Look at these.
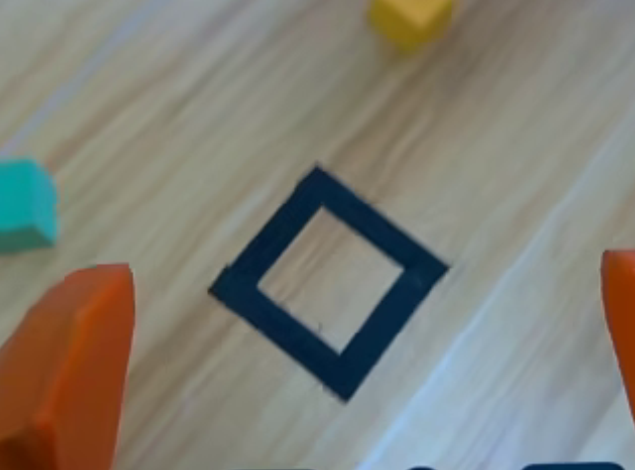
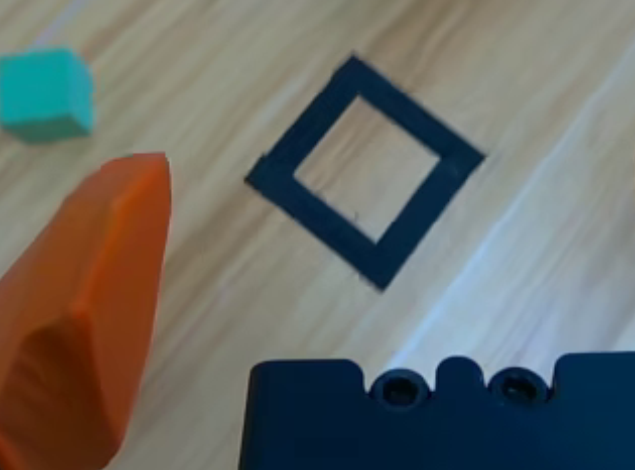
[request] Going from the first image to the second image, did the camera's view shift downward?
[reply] yes
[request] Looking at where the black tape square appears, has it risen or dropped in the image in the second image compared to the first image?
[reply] risen
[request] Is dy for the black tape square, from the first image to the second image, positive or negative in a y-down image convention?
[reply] negative
